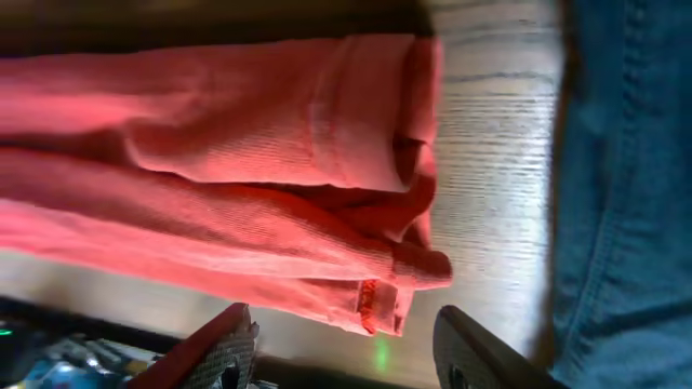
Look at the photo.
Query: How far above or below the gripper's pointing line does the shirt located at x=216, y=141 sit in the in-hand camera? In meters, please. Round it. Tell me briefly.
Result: 0.04 m up in the tool frame.
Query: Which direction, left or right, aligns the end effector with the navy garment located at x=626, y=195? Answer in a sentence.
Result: For the navy garment located at x=626, y=195, it's right.
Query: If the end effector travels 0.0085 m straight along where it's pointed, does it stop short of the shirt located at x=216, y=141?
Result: yes
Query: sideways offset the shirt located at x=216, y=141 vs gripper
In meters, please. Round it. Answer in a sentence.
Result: My estimate is 0.03 m left.
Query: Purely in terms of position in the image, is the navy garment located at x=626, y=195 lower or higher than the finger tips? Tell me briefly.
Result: In the image, the navy garment located at x=626, y=195 appears higher than the finger tips.
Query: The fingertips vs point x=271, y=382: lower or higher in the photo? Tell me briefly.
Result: In the photo, the fingertips appear higher than point x=271, y=382.
